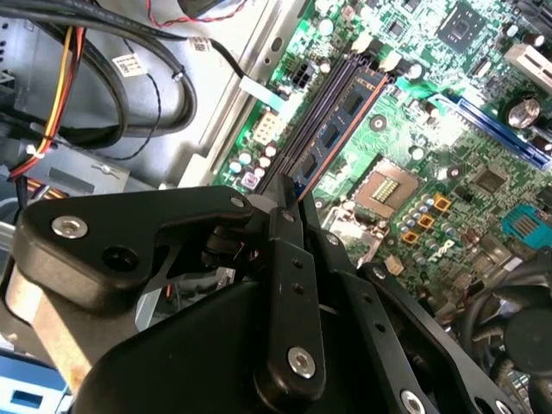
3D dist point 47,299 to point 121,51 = 20.2 cm
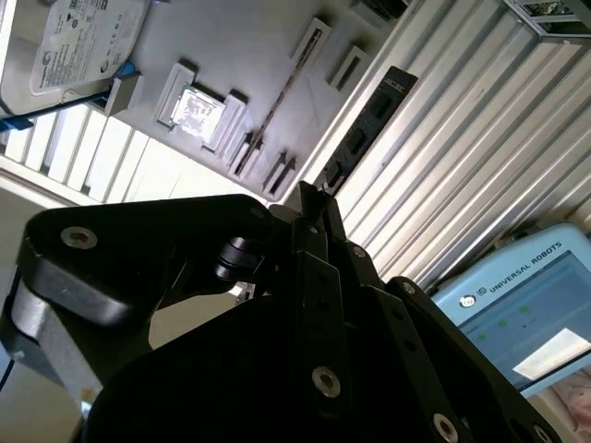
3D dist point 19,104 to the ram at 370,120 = 18.6 cm
